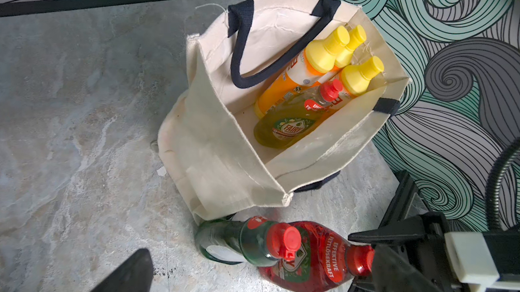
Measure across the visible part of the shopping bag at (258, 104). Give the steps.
True span ≈ 41.1 cm
Edge pixels: (165, 166), (376, 28)
Apparent span = √((376 - 165)² + (166 - 28)²) = 252 px
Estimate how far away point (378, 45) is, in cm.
36.8
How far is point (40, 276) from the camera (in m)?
0.26
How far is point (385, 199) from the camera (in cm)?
62.9
